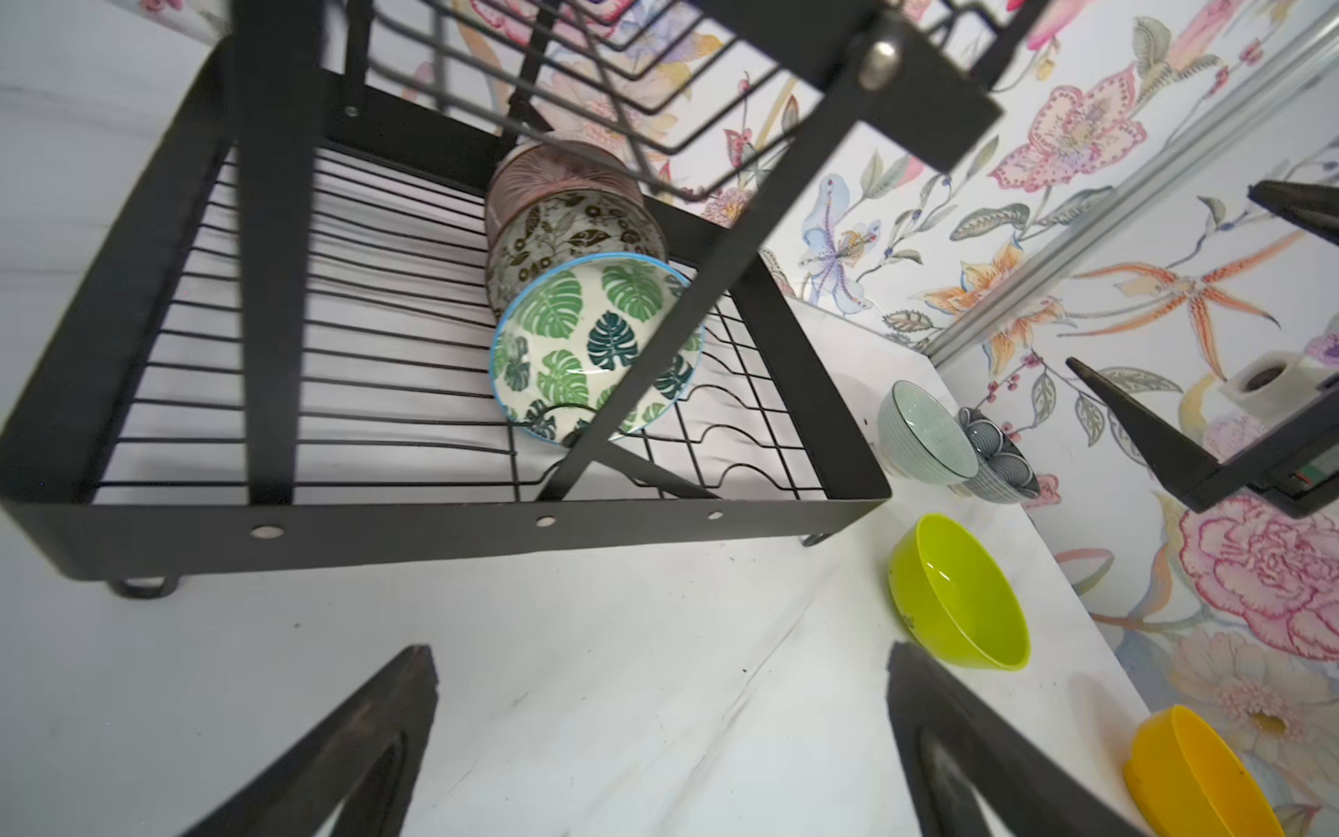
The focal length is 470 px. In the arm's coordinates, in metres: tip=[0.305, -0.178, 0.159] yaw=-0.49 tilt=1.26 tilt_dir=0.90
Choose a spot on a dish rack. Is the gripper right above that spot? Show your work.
Dish rack: at (258, 416)
Spot straight below the gripper: (475, 782)
Gap right in the image ≈ -0.098 m
Gap up in the image ≈ 0.056 m
Image right, in the arm's axes = (cos(yaw), sin(yaw)) = (cos(-0.49), sin(-0.49)) = (0.882, -0.471)
Image up, in the arm's axes = (-sin(yaw), cos(yaw)) = (0.471, 0.882)
Move = gap right × image right + gap up × image up = -0.098 × (0.882, -0.471) + 0.056 × (0.471, 0.882) = (-0.060, 0.096) m
Target = tip + move = (0.305, -0.178) + (-0.060, 0.096) = (0.245, -0.082) m
Distance to move = √((-0.060)² + 0.096²) = 0.113 m
Lined up (within 0.02 m)? 0.113 ≥ 0.02, so no
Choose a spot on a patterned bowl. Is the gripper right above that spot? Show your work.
Patterned bowl: at (579, 323)
Spot straight below the gripper: (475, 782)
Gap right in the image ≈ -0.004 m
Gap up in the image ≈ 0.212 m
Image right, in the arm's axes = (cos(yaw), sin(yaw)) = (cos(-0.49), sin(-0.49)) = (0.882, -0.471)
Image up, in the arm's axes = (-sin(yaw), cos(yaw)) = (0.471, 0.882)
Move = gap right × image right + gap up × image up = -0.004 × (0.882, -0.471) + 0.212 × (0.471, 0.882) = (0.096, 0.189) m
Target = tip + move = (0.305, -0.178) + (0.096, 0.189) = (0.401, 0.011) m
Distance to move = √(0.096² + 0.189²) = 0.212 m
Lined up (within 0.02 m)? 0.212 ≥ 0.02, so no
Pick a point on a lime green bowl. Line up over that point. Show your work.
Lime green bowl: at (941, 620)
Spot straight below the gripper: (475, 782)
Gap right in the image ≈ 0.287 m
Gap up in the image ≈ 0.094 m
Image right, in the arm's axes = (cos(yaw), sin(yaw)) = (cos(-0.49), sin(-0.49)) = (0.882, -0.471)
Image up, in the arm's axes = (-sin(yaw), cos(yaw)) = (0.471, 0.882)
Move = gap right × image right + gap up × image up = 0.287 × (0.882, -0.471) + 0.094 × (0.471, 0.882) = (0.297, -0.052) m
Target = tip + move = (0.305, -0.178) + (0.297, -0.052) = (0.602, -0.230) m
Distance to move = √(0.297² + (-0.052)²) = 0.302 m
Lined up before the move (within 0.02 m)? 0.302 ≥ 0.02, so no
